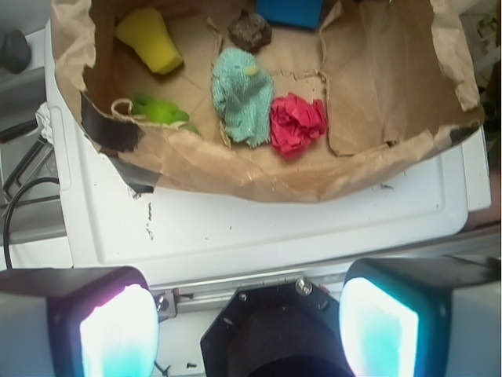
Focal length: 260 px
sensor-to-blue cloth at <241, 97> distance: 218 millimetres
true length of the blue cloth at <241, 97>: 76 millimetres
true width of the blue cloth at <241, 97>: 53 millimetres
